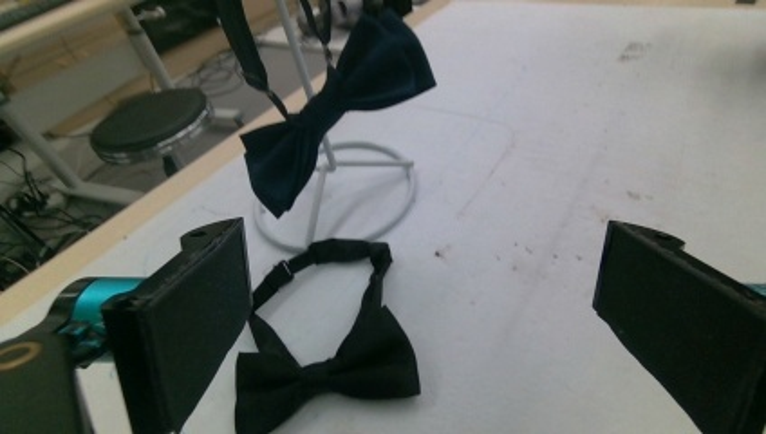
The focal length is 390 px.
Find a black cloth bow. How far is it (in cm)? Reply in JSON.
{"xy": [382, 75], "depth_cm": 18.8}
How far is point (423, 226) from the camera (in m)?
0.287
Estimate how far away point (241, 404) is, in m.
0.204
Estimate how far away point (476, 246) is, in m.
0.267
